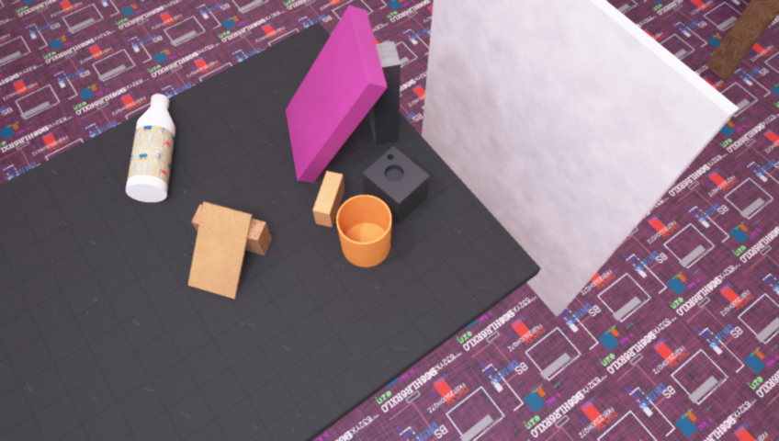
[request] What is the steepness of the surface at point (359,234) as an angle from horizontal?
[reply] about 0 degrees
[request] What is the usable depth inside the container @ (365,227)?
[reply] about 8.7 cm
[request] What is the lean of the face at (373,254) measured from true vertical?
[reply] about 1 degree
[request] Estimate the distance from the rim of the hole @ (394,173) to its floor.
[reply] about 1.3 cm
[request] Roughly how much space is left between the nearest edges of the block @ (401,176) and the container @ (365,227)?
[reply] about 2.2 cm
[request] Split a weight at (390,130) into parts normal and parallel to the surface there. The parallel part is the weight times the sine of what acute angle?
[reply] about 90 degrees
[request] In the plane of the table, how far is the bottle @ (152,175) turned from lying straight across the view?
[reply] about 87 degrees
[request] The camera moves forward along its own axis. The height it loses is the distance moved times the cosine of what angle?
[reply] about 27 degrees
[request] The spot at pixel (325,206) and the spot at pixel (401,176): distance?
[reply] about 12.9 cm
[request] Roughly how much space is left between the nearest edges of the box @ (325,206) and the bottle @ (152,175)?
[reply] about 24.7 cm
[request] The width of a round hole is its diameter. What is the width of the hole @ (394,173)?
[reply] about 3.1 cm
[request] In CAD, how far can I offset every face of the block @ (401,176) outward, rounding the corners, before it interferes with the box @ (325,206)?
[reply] about 3.4 cm
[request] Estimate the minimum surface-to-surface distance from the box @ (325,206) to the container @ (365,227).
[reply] about 2.4 cm
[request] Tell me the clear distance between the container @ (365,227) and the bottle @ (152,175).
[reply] about 29.6 cm
